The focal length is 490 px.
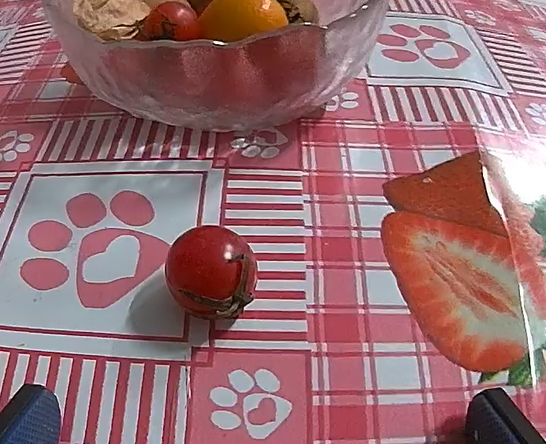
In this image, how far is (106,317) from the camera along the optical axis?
4.99 inches

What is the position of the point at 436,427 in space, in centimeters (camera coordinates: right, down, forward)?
(4.1, 5.1, 10.9)

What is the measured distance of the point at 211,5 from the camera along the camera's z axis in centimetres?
16.8

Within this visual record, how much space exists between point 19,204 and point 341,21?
0.12 m

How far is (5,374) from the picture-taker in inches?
4.49

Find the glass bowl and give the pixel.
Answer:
[217, 83]

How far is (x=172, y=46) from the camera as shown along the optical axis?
0.406 feet

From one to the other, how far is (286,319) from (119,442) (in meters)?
0.05

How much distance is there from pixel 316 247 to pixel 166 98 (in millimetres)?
65

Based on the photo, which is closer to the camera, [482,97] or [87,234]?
[87,234]

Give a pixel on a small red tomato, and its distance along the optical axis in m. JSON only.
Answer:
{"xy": [211, 270], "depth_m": 0.116}

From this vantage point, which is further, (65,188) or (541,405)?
(65,188)

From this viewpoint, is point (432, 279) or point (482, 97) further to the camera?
point (482, 97)

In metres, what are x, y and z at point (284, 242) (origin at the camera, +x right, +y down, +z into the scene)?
(0.004, 0.006, 0.145)

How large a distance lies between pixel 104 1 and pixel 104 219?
0.268 feet

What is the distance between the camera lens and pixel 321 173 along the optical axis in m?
0.16

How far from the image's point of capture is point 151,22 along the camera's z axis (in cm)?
16.0

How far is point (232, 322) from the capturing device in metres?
0.13

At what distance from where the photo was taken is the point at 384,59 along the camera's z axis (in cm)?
21.1
